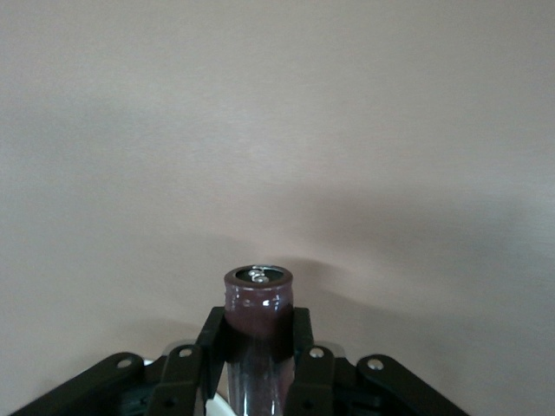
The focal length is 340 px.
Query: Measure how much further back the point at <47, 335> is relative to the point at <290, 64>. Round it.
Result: 5 centimetres
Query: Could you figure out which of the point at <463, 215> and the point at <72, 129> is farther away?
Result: the point at <72, 129>
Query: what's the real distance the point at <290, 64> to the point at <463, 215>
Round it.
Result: 12 centimetres
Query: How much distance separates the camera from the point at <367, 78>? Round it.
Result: 18 centimetres
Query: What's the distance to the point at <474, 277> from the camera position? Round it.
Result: 18 centimetres
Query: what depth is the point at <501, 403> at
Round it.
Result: 18 centimetres
